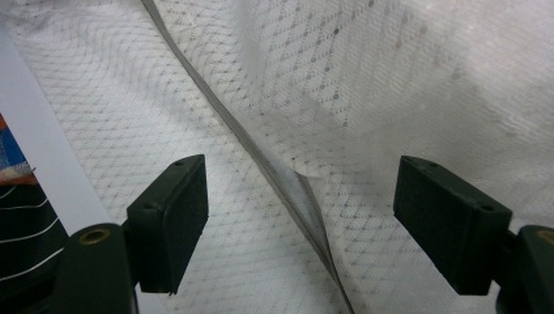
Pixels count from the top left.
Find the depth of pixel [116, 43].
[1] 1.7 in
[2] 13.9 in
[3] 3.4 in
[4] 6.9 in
[4] 6.9 in
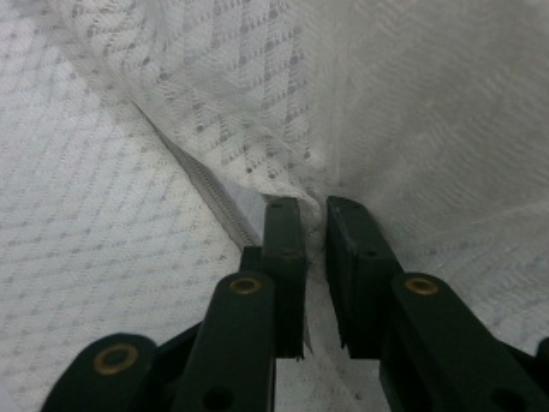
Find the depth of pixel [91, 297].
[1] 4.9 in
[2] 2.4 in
[1] 4.9 in
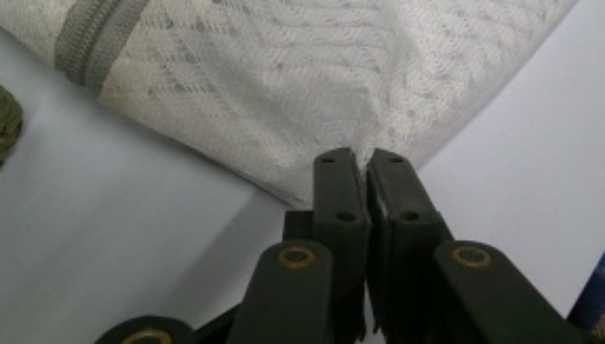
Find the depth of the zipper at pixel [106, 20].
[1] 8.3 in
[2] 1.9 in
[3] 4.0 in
[3] 4.0 in
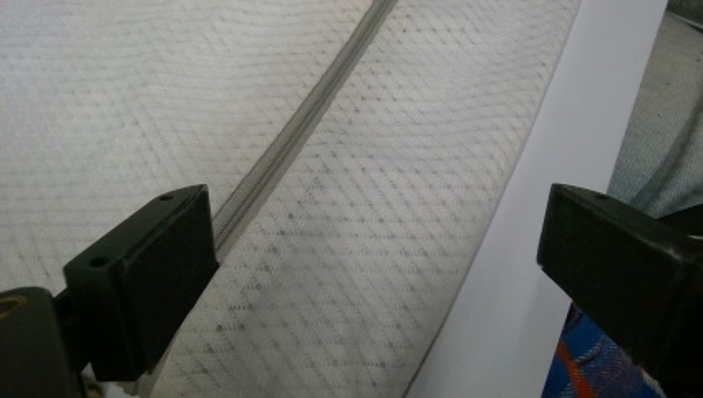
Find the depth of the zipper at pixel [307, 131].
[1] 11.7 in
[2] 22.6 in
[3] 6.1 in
[3] 6.1 in
